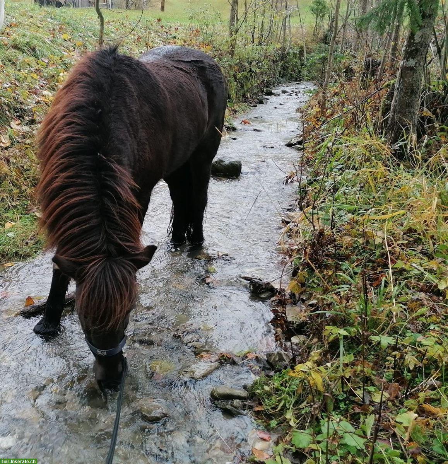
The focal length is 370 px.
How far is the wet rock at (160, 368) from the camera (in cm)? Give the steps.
Edge pixels: (146, 368), (175, 368)
Physical size ≈ 21.8 cm
Apparent size = 175 − 146 = 29 px
Depth = focal length × physical size / apparent size = 370 × 21.8 / 29 = 278.1 cm
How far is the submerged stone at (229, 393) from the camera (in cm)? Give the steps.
Edge pixels: (210, 393), (247, 392)
Physical size ≈ 25.4 cm
Apparent size = √((247 − 210)² + (393 − 392)²) = 37 px
Depth = focal length × physical size / apparent size = 370 × 25.4 / 37 = 254.0 cm
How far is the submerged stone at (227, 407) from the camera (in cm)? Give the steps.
Edge pixels: (215, 406), (243, 405)
Physical size ≈ 17.9 cm
Apparent size = √((243 − 215)² + (406 − 405)²) = 28 px
Depth = focal length × physical size / apparent size = 370 × 17.9 / 28 = 236.5 cm
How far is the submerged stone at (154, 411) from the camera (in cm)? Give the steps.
Edge pixels: (135, 409), (168, 409)
Physical size ≈ 21.2 cm
Apparent size = 168 − 135 = 33 px
Depth = focal length × physical size / apparent size = 370 × 21.2 / 33 = 237.7 cm
